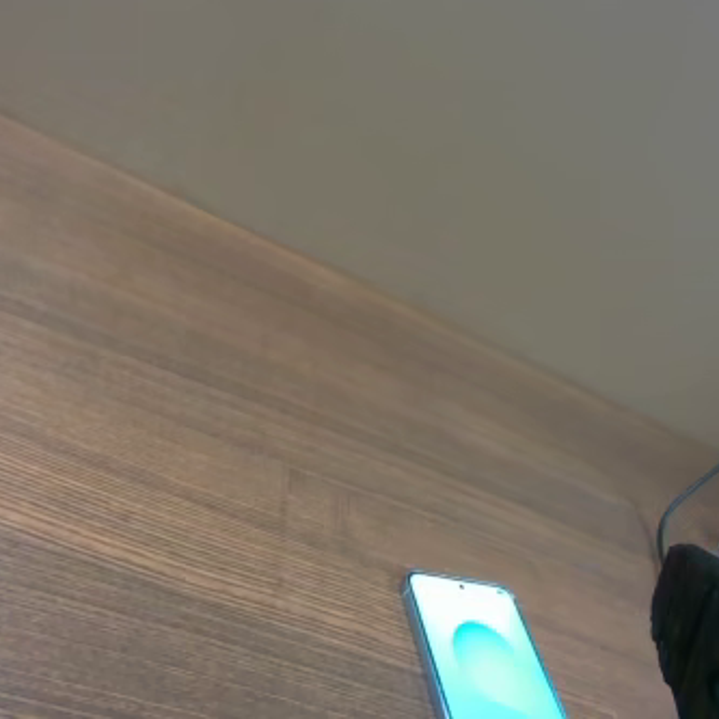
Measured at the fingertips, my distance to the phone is 27.8 centimetres.
